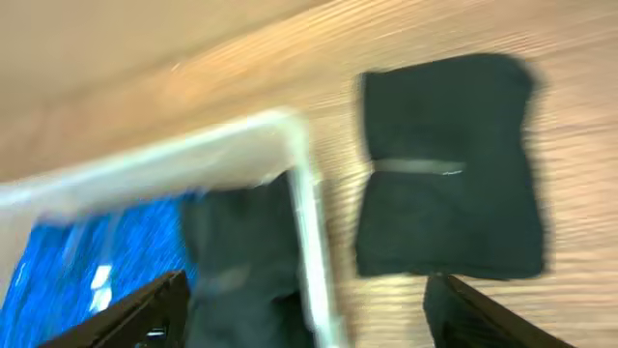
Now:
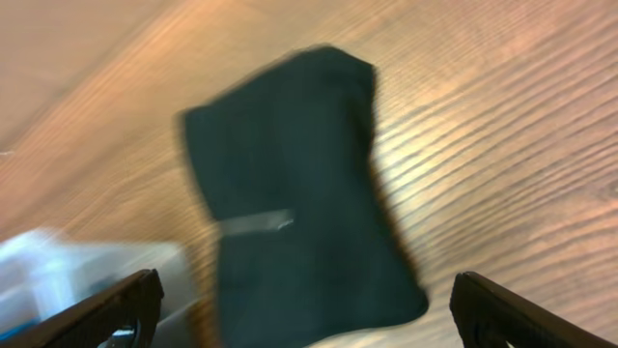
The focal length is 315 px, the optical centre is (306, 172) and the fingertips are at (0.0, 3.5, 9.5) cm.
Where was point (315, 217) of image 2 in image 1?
[480, 174]
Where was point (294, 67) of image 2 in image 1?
[482, 63]
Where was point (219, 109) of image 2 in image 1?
[400, 77]
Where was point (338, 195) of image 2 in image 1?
[504, 163]
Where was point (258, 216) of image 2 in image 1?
[423, 161]
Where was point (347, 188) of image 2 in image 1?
[513, 160]
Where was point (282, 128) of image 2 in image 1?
[464, 103]
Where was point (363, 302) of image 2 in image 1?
[496, 252]
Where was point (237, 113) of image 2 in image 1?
[420, 83]
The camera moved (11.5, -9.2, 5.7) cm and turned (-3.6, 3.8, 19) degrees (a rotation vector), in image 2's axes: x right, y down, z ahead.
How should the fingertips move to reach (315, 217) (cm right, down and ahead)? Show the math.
Match in image 1: (480, 174)
Lens distortion: small
Without the rotation = (480, 174) rotated by (3.6, -3.8, -19) degrees = (443, 103)
Shift in x = 443 - 315 = 128 px
Pixels from centre = 443 - 306 = 137 px
Depth = (focal length * move right - pixels from centre * move ahead) / shift = (315 * 11.5 - 137 * 5.7) / 128 = (3622.5 - 780.9) / 128 = 2841.6 / 128 = 22.2 cm
Right of the camera = (x - centre x) * depth / focal length = (315 - 306) * 22.2 / 315 = 0.6 cm
Down from the camera = (y - centre y) * depth / focal length = (217 - 172) * 22.2 / 315 = 3.2 cm
From the fingertips = (right, down, depth) - fingertips = (0.6, 3.2, 22.2) - (0.0, 3.5, 9.5) = (0.6, -0.3, 12.7) cm
Is that point where the fingertips would close? no
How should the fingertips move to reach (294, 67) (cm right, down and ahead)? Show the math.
Match in image 1: (482, 63)
Lens distortion: small
Without the rotation = (482, 63) rotated by (3.6, -3.8, -19) degrees = (413, -4)
Shift in x = 413 - 294 = 119 px
Pixels from centre = 413 - 306 = 107 px
Depth = (focal length * move right - pixels from centre * move ahead) / shift = (315 * 11.5 - 107 * 5.7) / 119 = (3622.5 - 609.9) / 119 = 3012.6 / 119 = 25.3 cm
Right of the camera = (x - centre x) * depth / focal length = (294 - 306) * 25.3 / 315 = -1.0 cm
Down from the camera = (y - centre y) * depth / focal length = (67 - 172) * 25.3 / 315 = -8.4 cm
From the fingertips = (right, down, depth) - fingertips = (-1.0, -8.4, 25.3) - (0.0, 3.5, 9.5) = (-1.0, -11.9, 15.8) cm
Is that point where the fingertips would close? no
